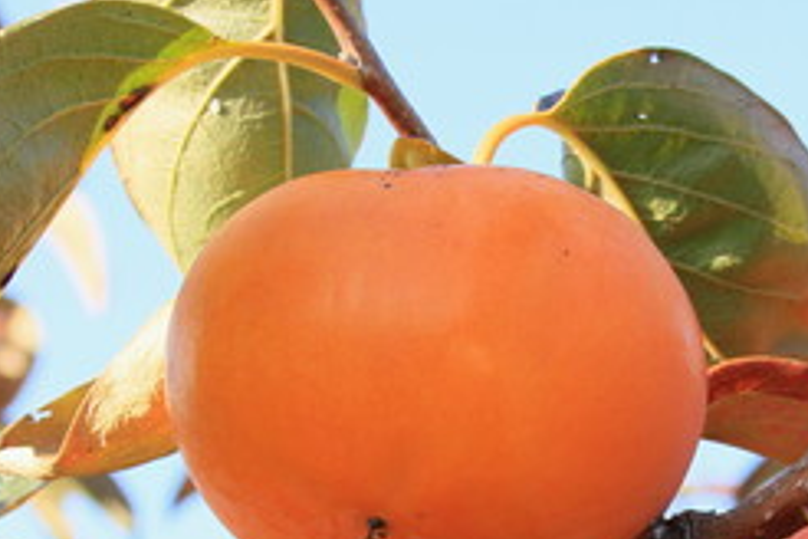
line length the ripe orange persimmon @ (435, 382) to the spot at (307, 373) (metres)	0.018
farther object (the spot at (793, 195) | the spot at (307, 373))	spot at (793, 195)
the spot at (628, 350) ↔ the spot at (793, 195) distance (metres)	0.088
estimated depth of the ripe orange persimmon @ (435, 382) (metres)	0.419
